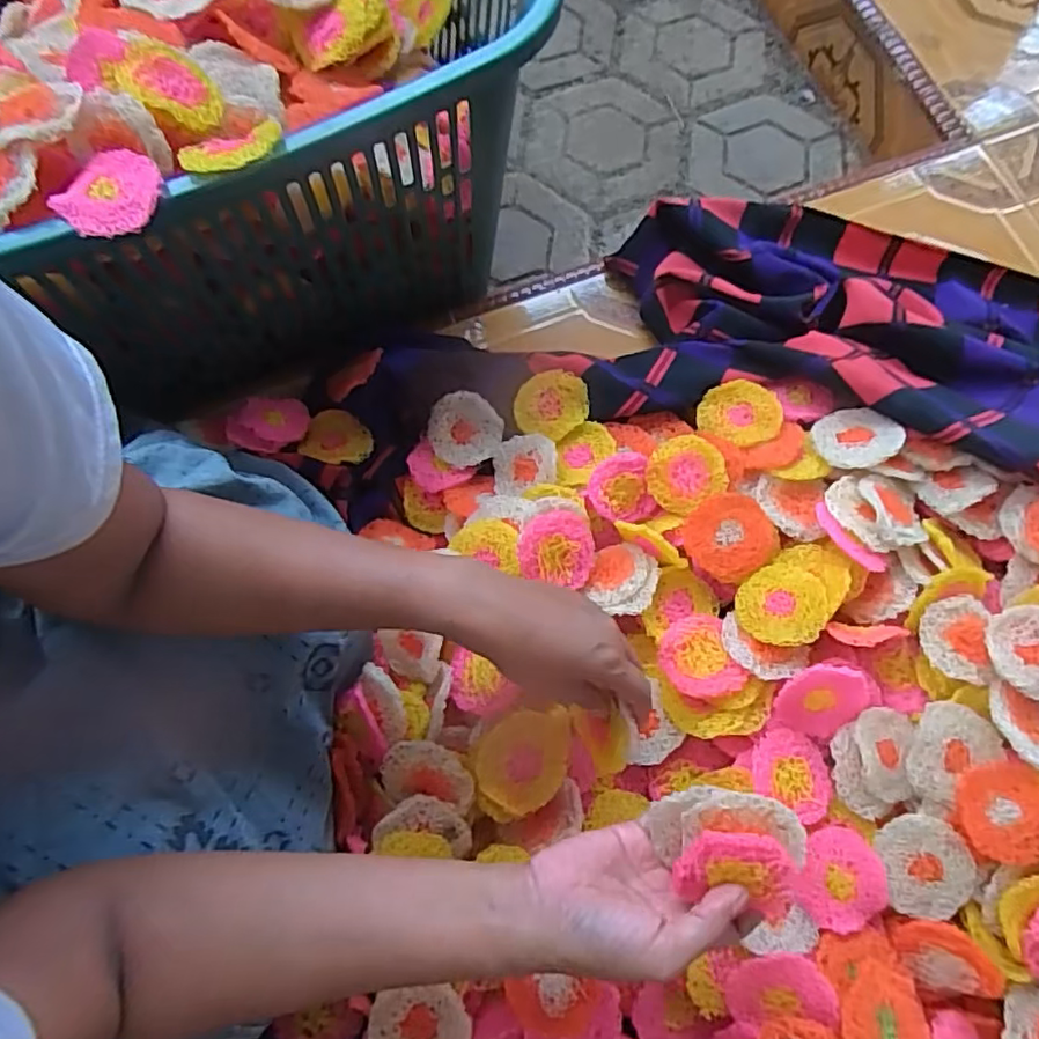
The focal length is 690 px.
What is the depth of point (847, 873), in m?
0.479
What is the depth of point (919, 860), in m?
0.476
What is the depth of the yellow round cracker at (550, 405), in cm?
61.9
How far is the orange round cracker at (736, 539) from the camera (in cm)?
55.4
